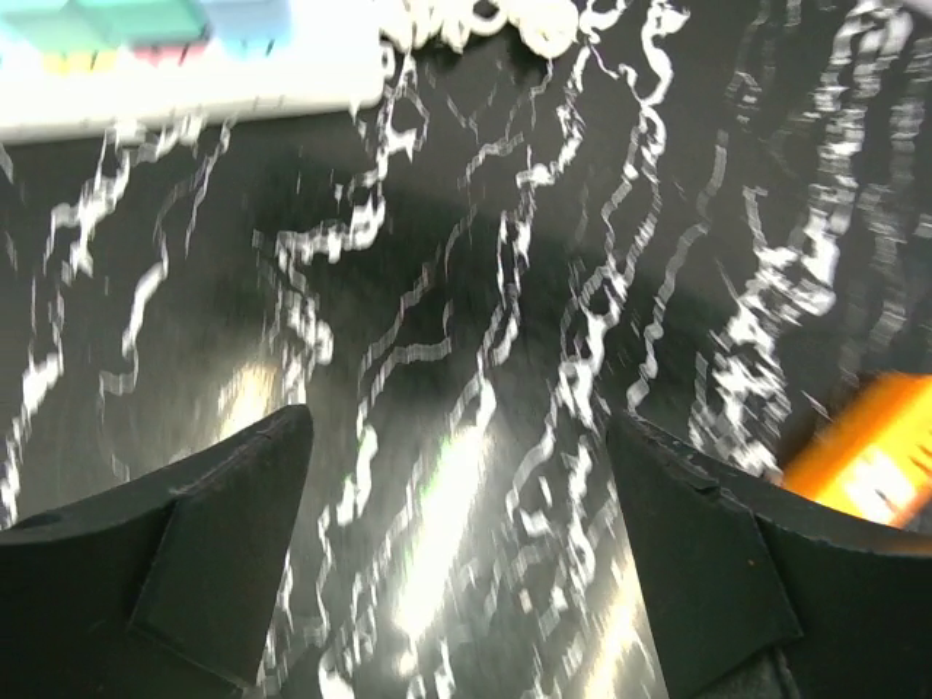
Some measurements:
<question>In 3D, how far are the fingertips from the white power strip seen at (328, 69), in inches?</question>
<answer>9.2 inches</answer>
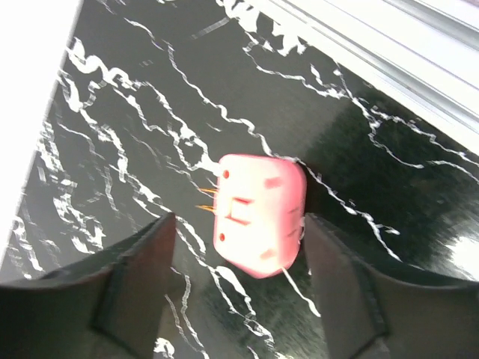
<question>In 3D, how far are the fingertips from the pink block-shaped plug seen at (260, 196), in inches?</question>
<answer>0.7 inches</answer>
